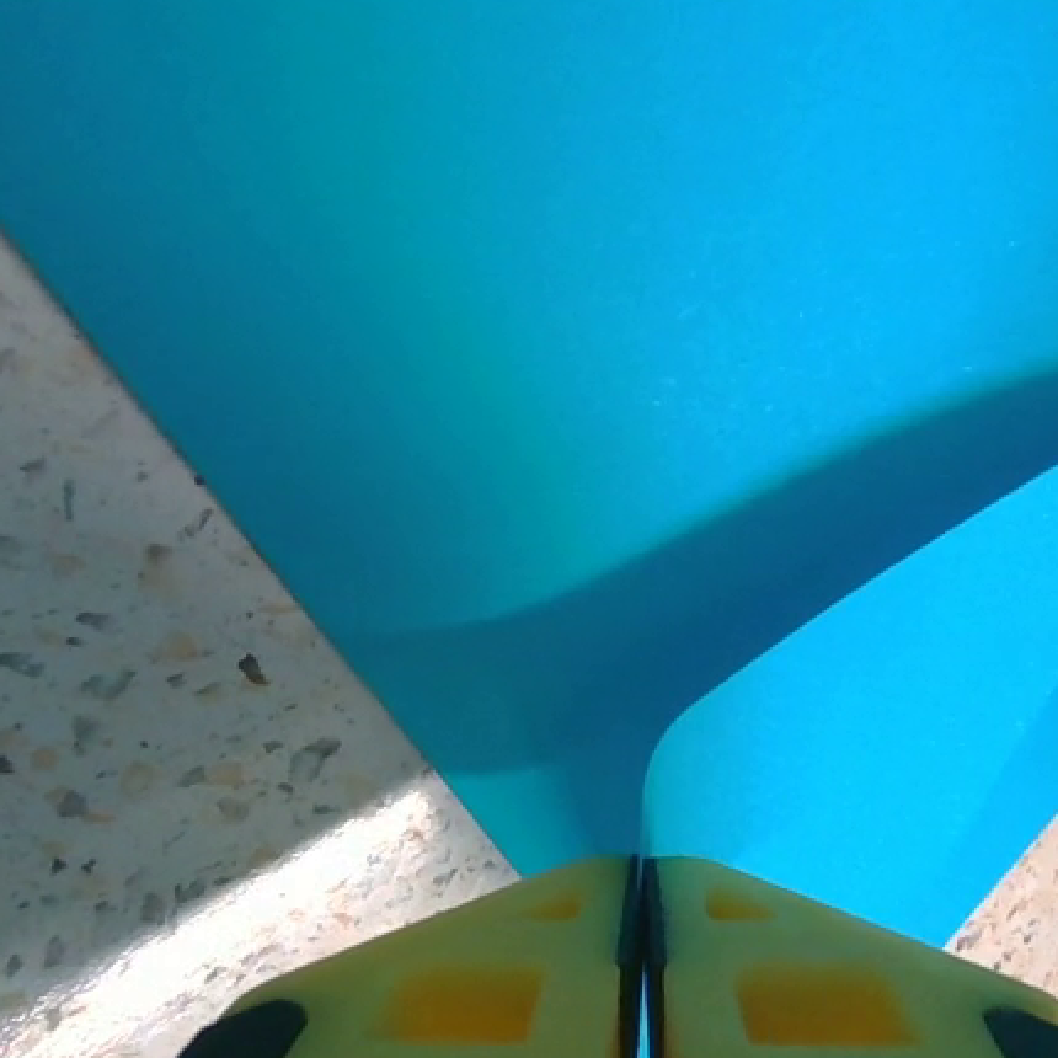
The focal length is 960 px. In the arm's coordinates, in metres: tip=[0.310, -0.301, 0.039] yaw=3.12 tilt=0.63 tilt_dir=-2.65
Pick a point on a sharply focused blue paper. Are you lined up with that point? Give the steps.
Sharply focused blue paper: pixel (589, 313)
Going straight down, the gripper lands at: (530, 807)
Offset right in the picture: about 0.008 m
Offset up in the picture: about 0.057 m
Picture right, in the arm's axes = (cos(yaw), sin(yaw)) = (cos(3.12), sin(3.12)) = (-1.000, 0.022)
Picture up, in the arm's axes = (-sin(yaw), cos(yaw)) = (-0.022, -1.000)
Move = offset right * picture right + offset up * picture up = 0.008 * (-1.000, 0.022) + 0.057 * (-0.022, -1.000) = (-0.009, -0.057) m
Goal = tip + move = (0.310, -0.301) + (-0.009, -0.057) = (0.301, -0.358) m
Length of the move = sqrt((-0.009)^2 + (-0.057)^2) = 0.058 m
Lined up (within 0.02 m)? 0.058 >= 0.02, so no
